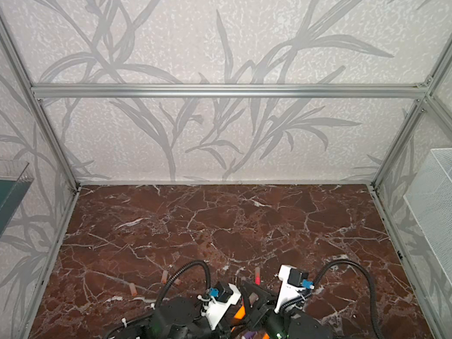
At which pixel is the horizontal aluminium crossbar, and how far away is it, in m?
(35, 90), 0.954 m
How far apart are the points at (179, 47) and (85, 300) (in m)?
0.770
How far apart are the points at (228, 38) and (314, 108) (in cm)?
36.5
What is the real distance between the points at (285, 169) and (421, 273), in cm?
57.8
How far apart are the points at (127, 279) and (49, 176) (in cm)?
48.0
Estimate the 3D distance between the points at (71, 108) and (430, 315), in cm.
127.4
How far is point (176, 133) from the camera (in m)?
1.113
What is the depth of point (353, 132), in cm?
111.6
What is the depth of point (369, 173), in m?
1.255
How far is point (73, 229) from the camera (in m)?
1.111
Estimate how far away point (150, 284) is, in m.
0.966
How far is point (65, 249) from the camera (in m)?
1.054
